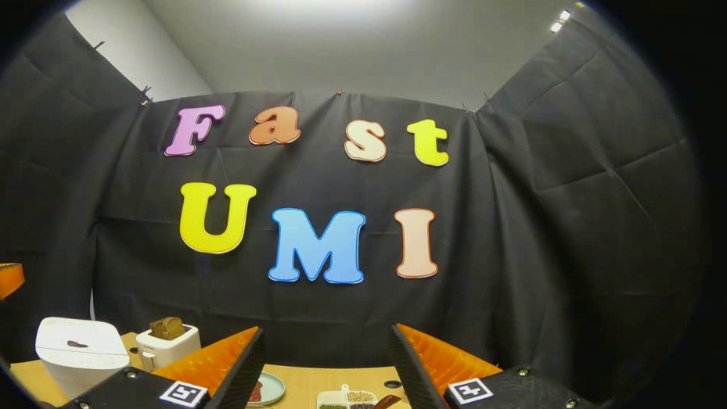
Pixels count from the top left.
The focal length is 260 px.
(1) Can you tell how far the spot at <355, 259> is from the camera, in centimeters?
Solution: 91.0 centimeters
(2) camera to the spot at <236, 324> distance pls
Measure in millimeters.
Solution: 750 millimeters
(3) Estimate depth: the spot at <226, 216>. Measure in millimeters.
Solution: 882 millimeters
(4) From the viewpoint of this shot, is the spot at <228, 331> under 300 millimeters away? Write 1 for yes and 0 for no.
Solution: 0
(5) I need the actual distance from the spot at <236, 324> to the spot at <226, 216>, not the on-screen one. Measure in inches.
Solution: 19.2 inches
